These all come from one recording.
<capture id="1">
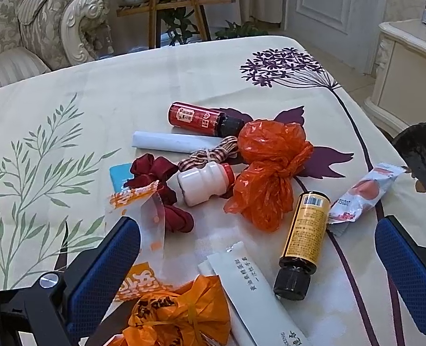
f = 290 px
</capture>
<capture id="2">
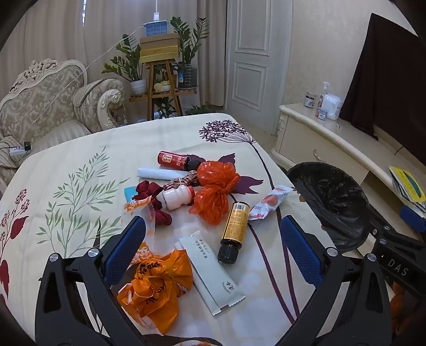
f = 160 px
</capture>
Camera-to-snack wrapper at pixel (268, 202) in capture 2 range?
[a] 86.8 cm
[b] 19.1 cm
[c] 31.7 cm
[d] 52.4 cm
b
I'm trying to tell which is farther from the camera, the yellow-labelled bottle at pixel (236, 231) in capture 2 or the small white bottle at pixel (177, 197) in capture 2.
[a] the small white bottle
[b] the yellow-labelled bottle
a
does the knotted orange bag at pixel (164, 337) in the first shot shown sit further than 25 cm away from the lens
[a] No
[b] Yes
a
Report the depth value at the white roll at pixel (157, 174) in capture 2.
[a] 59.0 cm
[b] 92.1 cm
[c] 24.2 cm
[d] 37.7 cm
c
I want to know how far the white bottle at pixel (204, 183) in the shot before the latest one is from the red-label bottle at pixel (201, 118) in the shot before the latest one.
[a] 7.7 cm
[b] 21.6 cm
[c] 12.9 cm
a
